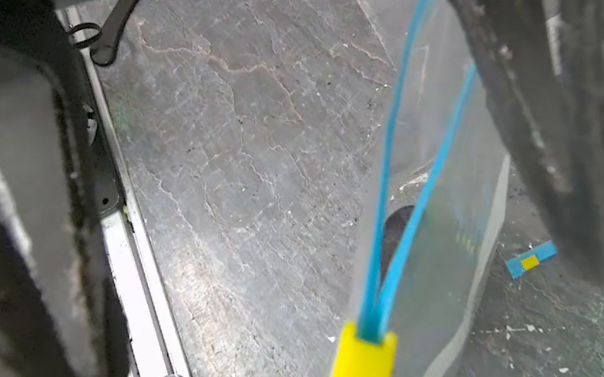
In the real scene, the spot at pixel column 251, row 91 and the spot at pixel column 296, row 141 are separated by 7 centimetres, point to point.
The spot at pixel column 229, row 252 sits 51 centimetres from the camera.
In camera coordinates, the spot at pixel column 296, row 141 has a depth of 52 centimetres.
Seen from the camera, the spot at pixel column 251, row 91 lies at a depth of 54 centimetres.
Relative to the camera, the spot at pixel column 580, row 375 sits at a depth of 41 centimetres.
